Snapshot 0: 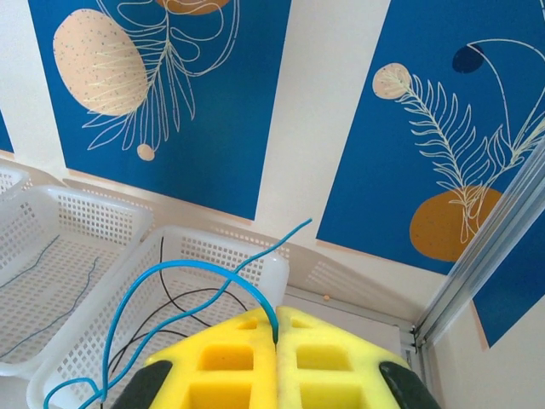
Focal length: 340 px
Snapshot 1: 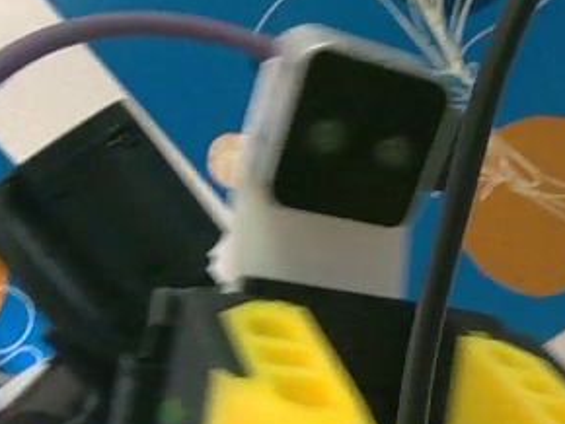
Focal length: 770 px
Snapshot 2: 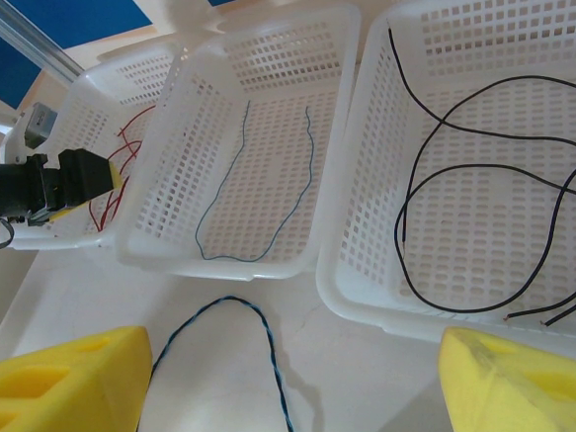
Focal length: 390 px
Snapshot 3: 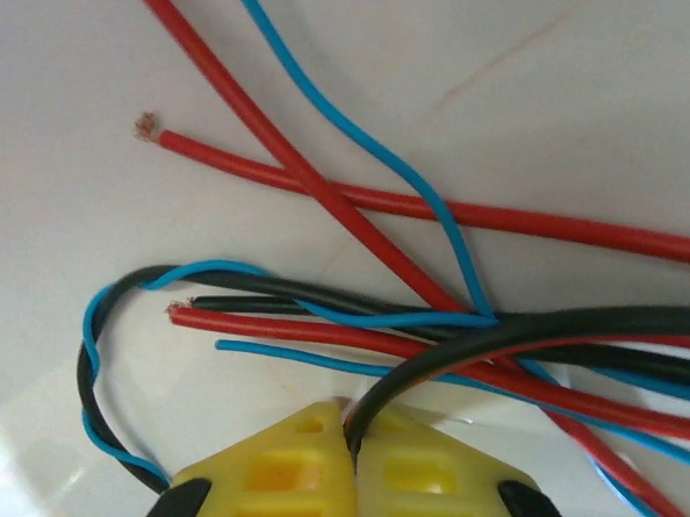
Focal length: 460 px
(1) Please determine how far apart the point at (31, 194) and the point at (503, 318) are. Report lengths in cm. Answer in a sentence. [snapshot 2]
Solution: The Euclidean distance from the point at (31, 194) to the point at (503, 318) measures 46.7 cm.
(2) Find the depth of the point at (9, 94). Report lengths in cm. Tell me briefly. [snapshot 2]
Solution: The depth of the point at (9, 94) is 70.2 cm.
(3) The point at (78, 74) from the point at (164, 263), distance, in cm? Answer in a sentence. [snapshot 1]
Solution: The estimated distance from the point at (164, 263) to the point at (78, 74) is 47.3 cm.
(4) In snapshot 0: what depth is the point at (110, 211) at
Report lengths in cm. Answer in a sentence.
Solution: Judging by eye, the point at (110, 211) is 67.3 cm from the camera.
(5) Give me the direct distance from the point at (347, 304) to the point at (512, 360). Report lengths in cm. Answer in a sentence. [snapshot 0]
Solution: The direct distance between the point at (347, 304) and the point at (512, 360) works out to 30.0 cm.
